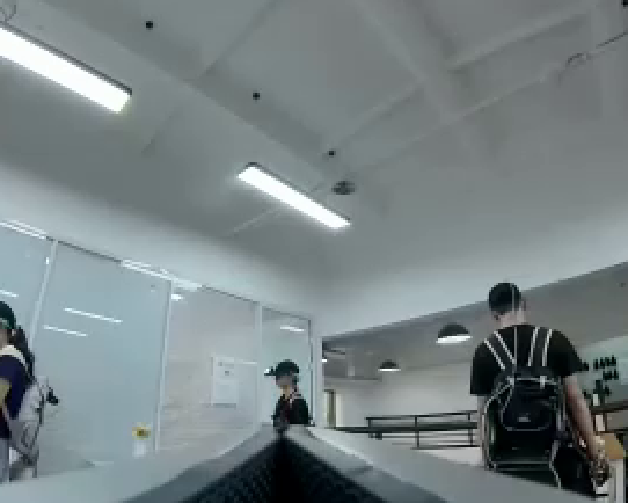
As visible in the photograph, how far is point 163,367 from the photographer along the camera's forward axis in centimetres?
276.9

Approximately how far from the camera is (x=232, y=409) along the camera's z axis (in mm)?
3118

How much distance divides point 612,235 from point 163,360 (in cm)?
413.8

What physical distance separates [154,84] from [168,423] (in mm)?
2857

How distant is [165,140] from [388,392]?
5145mm

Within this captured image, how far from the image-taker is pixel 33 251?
2.25 m

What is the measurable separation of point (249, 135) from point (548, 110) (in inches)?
116.58

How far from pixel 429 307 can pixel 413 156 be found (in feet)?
5.35

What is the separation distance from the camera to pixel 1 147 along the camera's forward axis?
2.26m

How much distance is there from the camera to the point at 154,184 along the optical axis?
3317mm

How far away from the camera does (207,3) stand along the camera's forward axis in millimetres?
2178

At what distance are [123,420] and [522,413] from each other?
2.69m

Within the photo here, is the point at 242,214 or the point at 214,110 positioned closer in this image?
the point at 214,110

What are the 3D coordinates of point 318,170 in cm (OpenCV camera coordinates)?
(5.1, -83.9, 356.6)

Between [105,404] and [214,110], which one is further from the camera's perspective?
[214,110]

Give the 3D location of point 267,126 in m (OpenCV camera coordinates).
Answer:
(-0.410, -1.135, 3.049)

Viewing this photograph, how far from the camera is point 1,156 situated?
2249mm

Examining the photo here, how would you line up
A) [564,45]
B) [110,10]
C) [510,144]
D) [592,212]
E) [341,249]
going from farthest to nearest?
[341,249], [510,144], [592,212], [564,45], [110,10]

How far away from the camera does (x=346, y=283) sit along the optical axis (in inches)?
176.86

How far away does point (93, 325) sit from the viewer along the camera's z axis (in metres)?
2.44

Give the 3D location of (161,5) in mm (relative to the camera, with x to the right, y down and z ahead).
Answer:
(-1088, -1811, 2126)

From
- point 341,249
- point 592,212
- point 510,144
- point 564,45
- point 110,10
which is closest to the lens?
point 110,10
